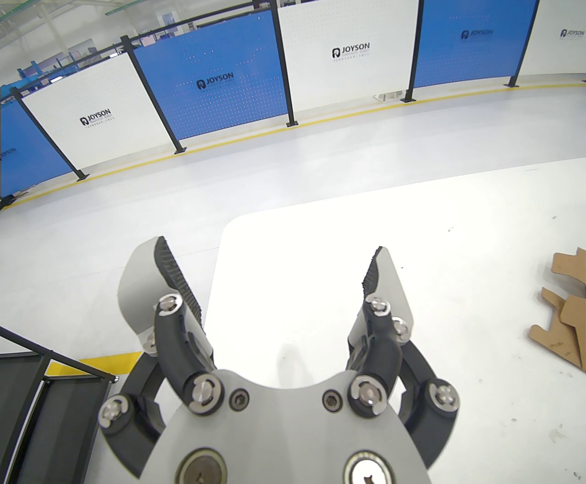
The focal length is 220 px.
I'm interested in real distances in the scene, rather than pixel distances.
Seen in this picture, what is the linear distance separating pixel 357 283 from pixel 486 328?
0.496 feet

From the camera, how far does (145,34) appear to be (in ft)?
6.498

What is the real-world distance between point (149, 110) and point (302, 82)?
175.1cm

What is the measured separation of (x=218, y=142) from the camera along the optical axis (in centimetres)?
269.9

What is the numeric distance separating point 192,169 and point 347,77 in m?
1.992

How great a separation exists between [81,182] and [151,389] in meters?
3.817

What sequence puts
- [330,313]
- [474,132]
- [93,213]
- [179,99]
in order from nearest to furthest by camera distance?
[330,313] → [474,132] → [93,213] → [179,99]

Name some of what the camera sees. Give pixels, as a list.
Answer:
- black rack (41, 399)
- carton (561, 321)

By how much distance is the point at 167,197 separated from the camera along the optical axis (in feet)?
6.714

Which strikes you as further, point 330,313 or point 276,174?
point 276,174

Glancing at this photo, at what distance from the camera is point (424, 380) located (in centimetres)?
7.7

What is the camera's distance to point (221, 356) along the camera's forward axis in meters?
0.267

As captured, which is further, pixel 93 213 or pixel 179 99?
pixel 179 99

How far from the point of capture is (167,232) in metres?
1.699

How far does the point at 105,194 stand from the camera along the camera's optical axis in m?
2.339

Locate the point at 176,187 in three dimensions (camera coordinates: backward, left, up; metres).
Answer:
(-2.130, 1.064, 0.596)

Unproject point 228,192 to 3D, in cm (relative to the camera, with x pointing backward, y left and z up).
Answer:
(-191.4, 49.3, 49.0)

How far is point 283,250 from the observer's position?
0.366m
